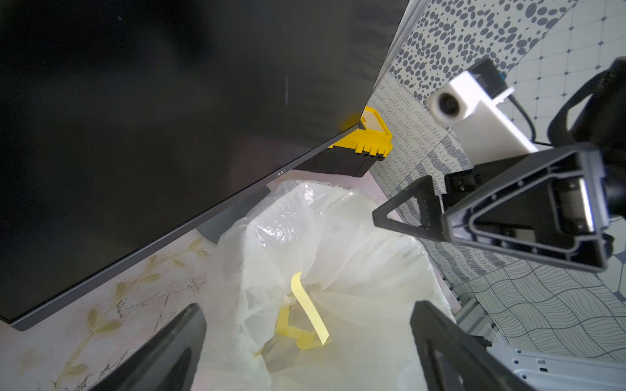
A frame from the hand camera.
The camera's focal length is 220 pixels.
Report the depth value at pixel (x=485, y=39).
Roughly 57.7cm
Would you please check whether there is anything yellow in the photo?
Yes, there is.
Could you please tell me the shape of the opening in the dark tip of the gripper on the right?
The opening is roughly triangular.
Can you tell how far the plastic bag at pixel (x=338, y=220) is from the camera?
Roughly 29.3cm
Camera-to-pixel (x=372, y=239) range?
Roughly 29.8cm
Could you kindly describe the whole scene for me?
A white plastic bag stands open with yellow strips inside it, next to a large dark screen on a pale surface with a leafy print. A mechanical gripper with a small camera reaches in from the right, and a yellow and black object sits behind the screen. Panels with various grey patterns fill the background.
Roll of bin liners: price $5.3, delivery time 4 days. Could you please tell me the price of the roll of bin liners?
$5.3
